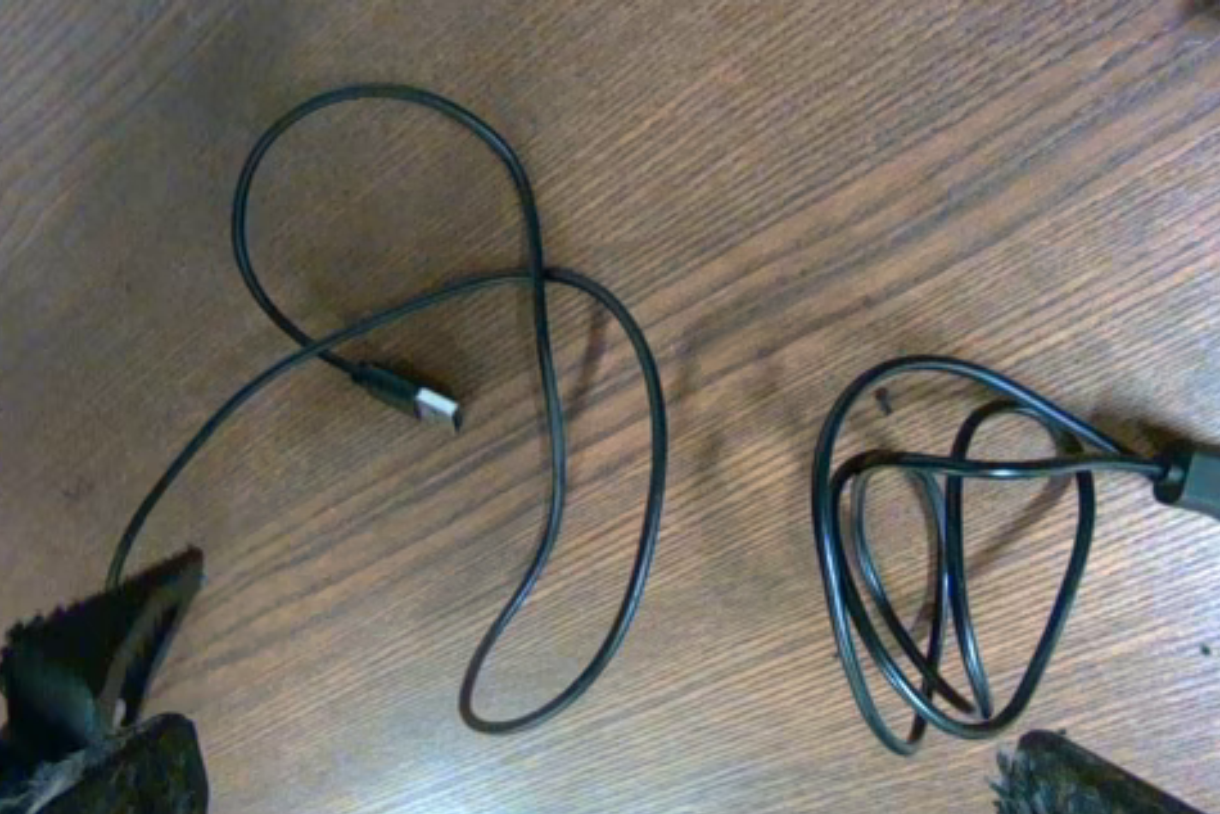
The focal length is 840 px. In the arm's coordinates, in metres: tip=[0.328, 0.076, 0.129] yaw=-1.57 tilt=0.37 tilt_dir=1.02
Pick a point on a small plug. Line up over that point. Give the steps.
Small plug: pixel (404, 394)
Where the gripper would land: (778, 479)
Offset right in the image ~ -0.108 m
Offset up in the image ~ 0.018 m
Image right, in the arm's axes = (cos(yaw), sin(yaw)) = (cos(-1.57), sin(-1.57)) = (0.001, -1.000)
Image up, in the arm's axes = (-sin(yaw), cos(yaw)) = (1.000, 0.001)
Move = offset right * image right + offset up * image up = -0.108 * (0.001, -1.000) + 0.018 * (1.000, 0.001) = (0.018, 0.108) m
New position = tip + move = (0.328, 0.076) + (0.018, 0.108) = (0.346, 0.184) m
Length of the move = sqrt(0.018**2 + 0.108**2) = 0.109 m
Lined up already (within 0.02 m)? 0.109 >= 0.02, so no
